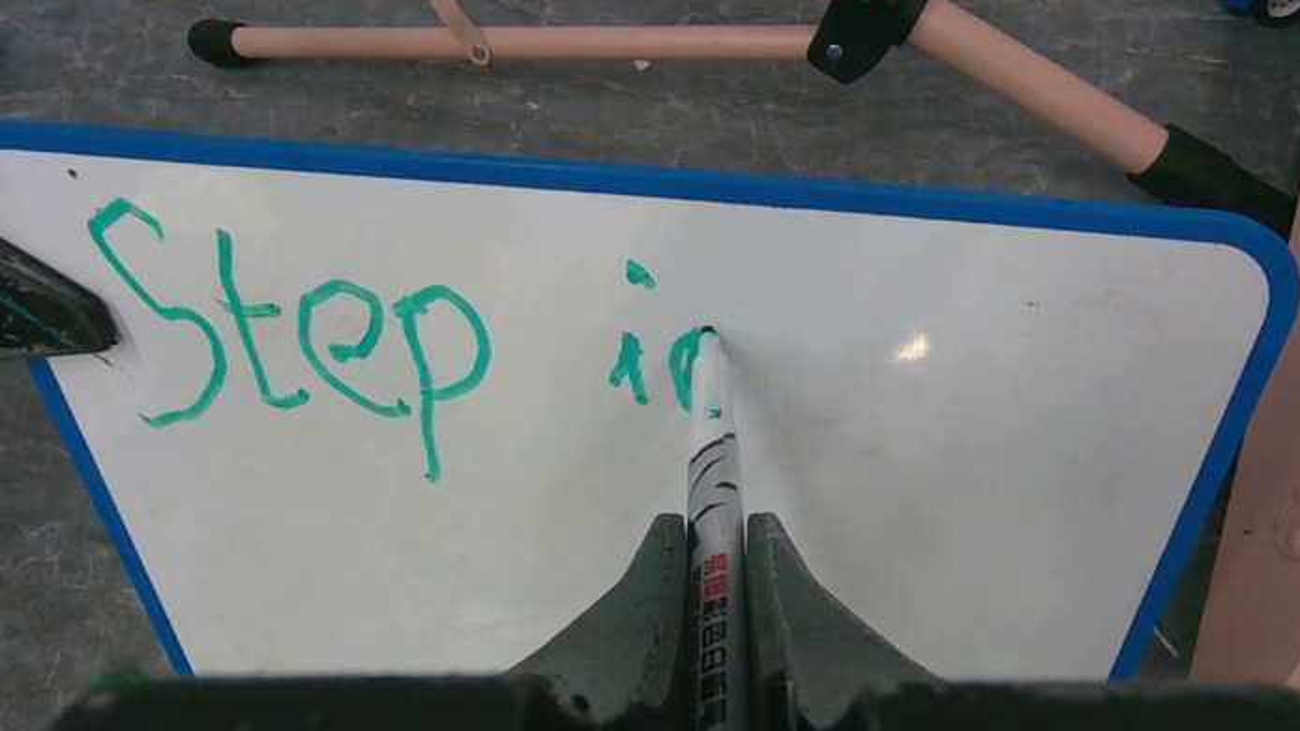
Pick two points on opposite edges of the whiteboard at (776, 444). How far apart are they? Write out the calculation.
Actual span ≈ 29.5 cm
Opposite edges: (46, 392), (1221, 477)
Span in pixels = √((1221 - 46)² + (477 - 392)²) = 1178 px
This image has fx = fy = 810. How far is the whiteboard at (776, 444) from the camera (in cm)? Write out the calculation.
Distance from the camera = focal length · actual span / span in pixels = 810 · 29.5 / 1178 = 20.3 cm
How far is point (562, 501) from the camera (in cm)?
21.2
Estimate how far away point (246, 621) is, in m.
0.25
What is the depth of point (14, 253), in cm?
18.8
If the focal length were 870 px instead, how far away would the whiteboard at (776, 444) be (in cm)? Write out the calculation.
Distance from the camera = focal length · actual span / span in pixels = 870 · 29.5 / 1178 = 21.8 cm
